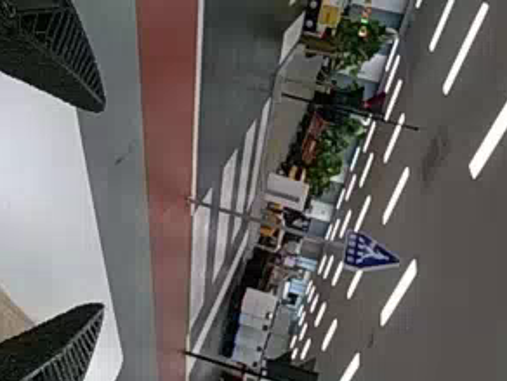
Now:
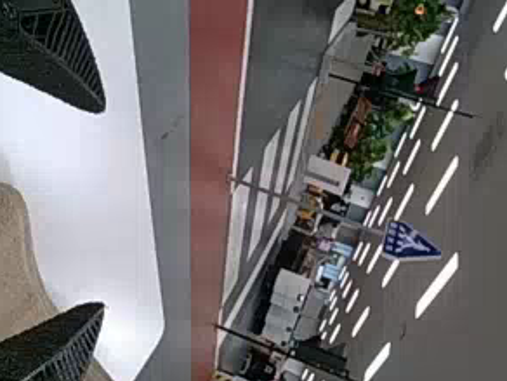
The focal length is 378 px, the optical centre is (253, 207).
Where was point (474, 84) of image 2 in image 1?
[416, 98]
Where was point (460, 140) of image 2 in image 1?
[409, 151]
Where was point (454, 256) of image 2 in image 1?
[411, 263]
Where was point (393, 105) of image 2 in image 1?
[345, 121]
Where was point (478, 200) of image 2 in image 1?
[430, 208]
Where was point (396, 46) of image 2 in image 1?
[344, 65]
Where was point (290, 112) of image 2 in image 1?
[247, 132]
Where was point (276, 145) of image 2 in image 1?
[235, 164]
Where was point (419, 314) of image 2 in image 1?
[384, 322]
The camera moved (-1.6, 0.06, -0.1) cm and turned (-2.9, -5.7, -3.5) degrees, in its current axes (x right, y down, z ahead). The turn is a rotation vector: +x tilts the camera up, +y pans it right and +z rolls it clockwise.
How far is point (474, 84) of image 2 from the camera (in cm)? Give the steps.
In image 1: (416, 98)
Lens distortion: small
Without the rotation = (416, 98) rotated by (2.9, 5.7, 3.5) degrees = (473, 83)
Parallax in x = 473 - 474 = -1 px, too small to triangulate
Depth: about 702.8 cm
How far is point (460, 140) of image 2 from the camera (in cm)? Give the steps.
In image 1: (409, 151)
Lens distortion: small
Without the rotation = (409, 151) rotated by (2.9, 5.7, 3.5) degrees = (461, 139)
Parallax in x = 461 - 460 = 1 px, too small to triangulate
Depth: about 666.6 cm
